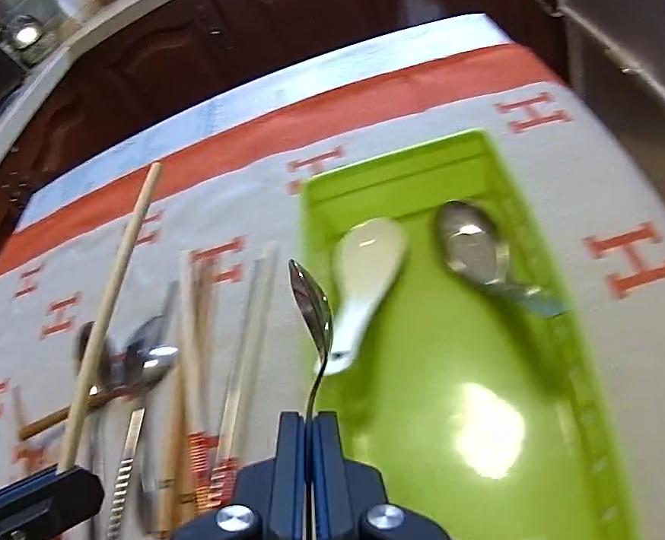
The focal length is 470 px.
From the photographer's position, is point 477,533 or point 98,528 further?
point 98,528

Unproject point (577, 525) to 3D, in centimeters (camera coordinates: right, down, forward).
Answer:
(10.5, 10.4, 15.4)

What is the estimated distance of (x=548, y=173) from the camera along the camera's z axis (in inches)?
10.91

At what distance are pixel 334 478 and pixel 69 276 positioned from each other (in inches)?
16.20

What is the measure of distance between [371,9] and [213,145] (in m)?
0.653

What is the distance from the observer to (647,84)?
590mm

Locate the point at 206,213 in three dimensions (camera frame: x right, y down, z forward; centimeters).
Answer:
(-10.5, -4.8, 37.8)

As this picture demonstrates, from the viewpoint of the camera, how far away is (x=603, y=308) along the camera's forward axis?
211 millimetres

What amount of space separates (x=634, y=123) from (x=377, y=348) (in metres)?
0.833

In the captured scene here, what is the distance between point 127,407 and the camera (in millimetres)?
282

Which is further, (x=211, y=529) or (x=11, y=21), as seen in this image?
(x=11, y=21)

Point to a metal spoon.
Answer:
[313, 312]

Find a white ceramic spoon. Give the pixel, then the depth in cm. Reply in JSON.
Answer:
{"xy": [369, 266], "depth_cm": 26.3}

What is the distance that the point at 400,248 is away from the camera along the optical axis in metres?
0.265

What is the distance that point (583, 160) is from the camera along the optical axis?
273mm

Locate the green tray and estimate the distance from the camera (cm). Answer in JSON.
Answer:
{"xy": [593, 388], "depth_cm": 14.9}

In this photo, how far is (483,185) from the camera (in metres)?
0.272

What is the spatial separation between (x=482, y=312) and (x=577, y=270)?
0.198ft

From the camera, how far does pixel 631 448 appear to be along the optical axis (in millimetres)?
166

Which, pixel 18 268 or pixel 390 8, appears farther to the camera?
pixel 390 8

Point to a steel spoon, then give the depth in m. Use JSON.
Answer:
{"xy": [470, 248], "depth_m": 0.246}
